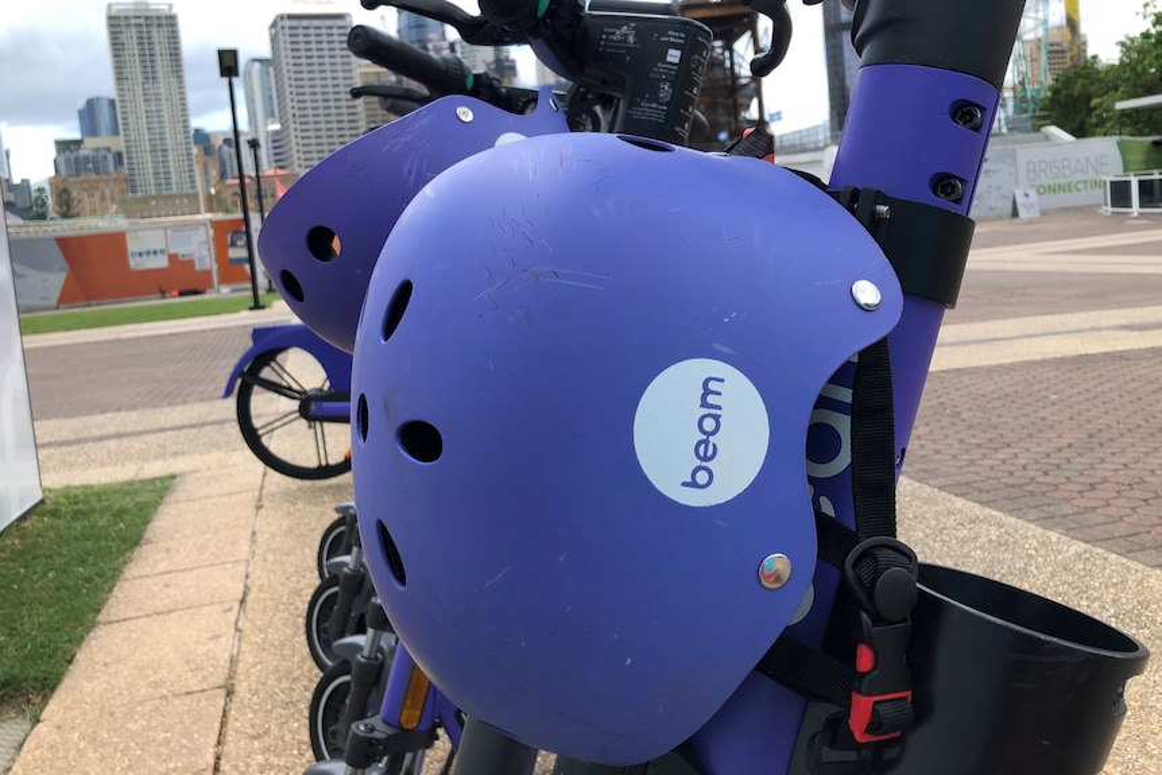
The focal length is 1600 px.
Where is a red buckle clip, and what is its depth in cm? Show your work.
Pixel: (880, 679)
Edge pixels: (874, 741), (886, 626)
Size in the image = sqrt((886 - 874)^2 + (741 - 626)^2) = 116 px
True size ≈ 5.3 cm
Distance = focal length * true size / size in the image = 1600 * 5.3 / 116 = 73.1 cm
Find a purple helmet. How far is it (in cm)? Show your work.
Pixel: (600, 430)
Edge pixels: (530, 743), (665, 144)
Size in the image = sqrt((665 - 530)^2 + (743 - 144)^2) = 614 px
True size ≈ 26.5 cm
Distance = focal length * true size / size in the image = 1600 * 26.5 / 614 = 69.1 cm
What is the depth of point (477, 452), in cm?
68.4
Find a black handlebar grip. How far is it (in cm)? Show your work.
Pixel: (409, 61)
Edge pixels: (347, 34), (468, 85)
Size in the image = sqrt((468 - 347)^2 + (85 - 34)^2) = 131 px
True size ≈ 9.3 cm
Distance = focal length * true size / size in the image = 1600 * 9.3 / 131 = 113.6 cm
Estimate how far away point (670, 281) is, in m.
0.684
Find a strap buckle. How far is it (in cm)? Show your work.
Pixel: (882, 636)
Edge pixels: (882, 537), (882, 739)
Size in the image = 739 - 537 = 202 px
True size ≈ 9.2 cm
Distance = focal length * true size / size in the image = 1600 * 9.2 / 202 = 72.9 cm
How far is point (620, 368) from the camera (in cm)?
67.7
